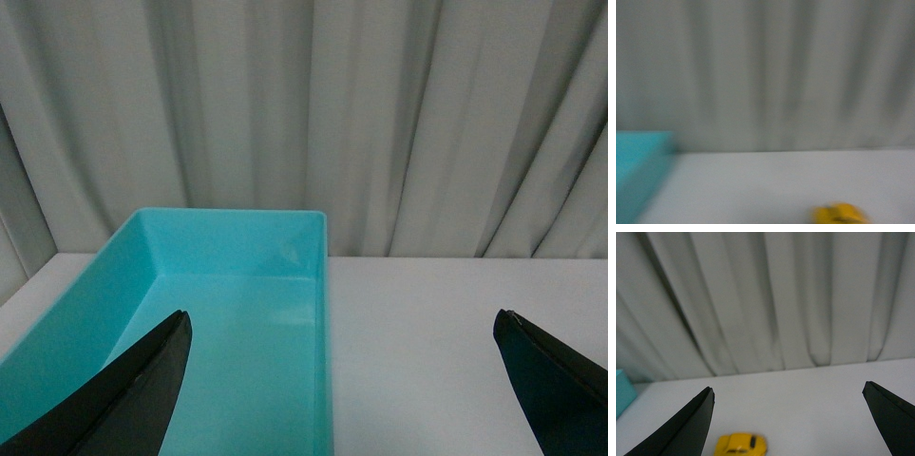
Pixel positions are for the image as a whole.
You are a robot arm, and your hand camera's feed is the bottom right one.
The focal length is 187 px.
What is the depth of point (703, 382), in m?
0.58
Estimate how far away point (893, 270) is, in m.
0.36
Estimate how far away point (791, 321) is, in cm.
42.6
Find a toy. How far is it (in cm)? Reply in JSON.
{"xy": [741, 445], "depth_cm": 34.4}
